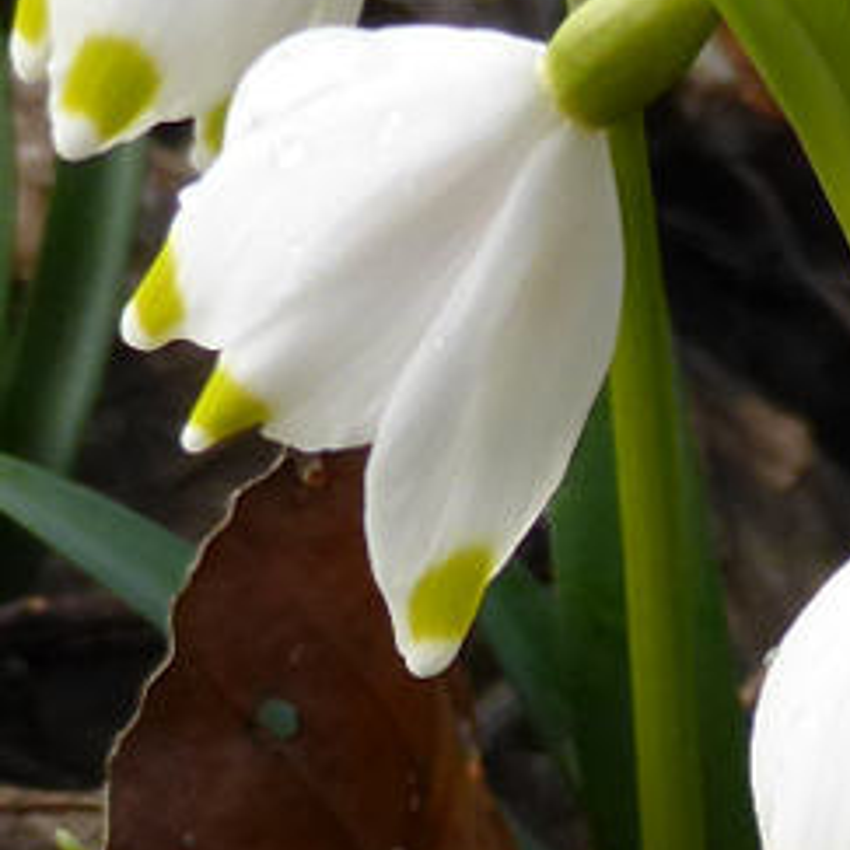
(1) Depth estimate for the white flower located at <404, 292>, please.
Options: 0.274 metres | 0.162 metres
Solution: 0.162 metres
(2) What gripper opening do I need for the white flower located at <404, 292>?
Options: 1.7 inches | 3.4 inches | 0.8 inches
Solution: 0.8 inches
